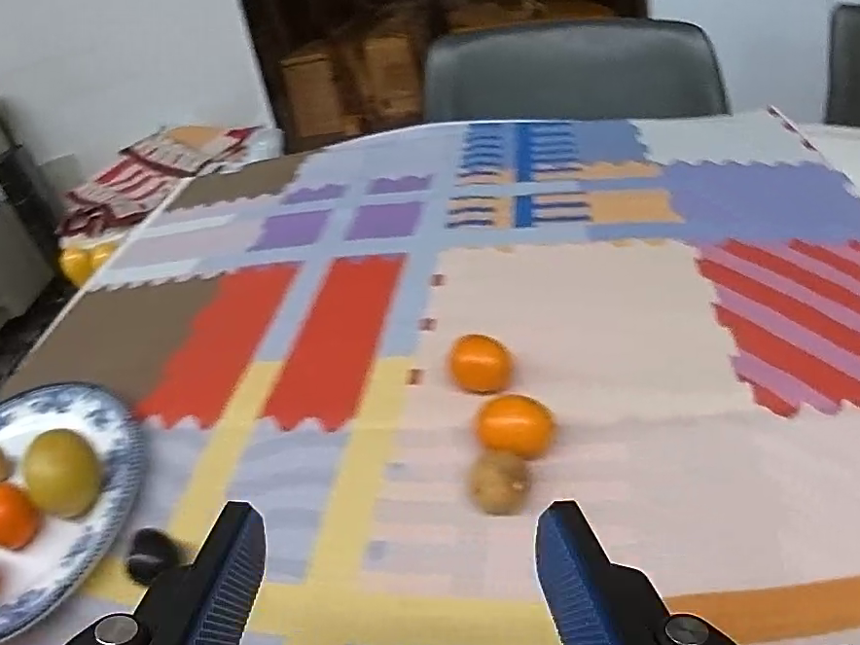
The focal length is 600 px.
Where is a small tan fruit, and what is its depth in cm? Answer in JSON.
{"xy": [501, 480], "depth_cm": 25.4}
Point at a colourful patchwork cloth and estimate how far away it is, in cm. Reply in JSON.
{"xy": [788, 436], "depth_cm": 25.9}
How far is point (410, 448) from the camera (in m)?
0.307
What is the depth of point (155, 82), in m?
1.568
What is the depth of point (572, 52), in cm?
62.5
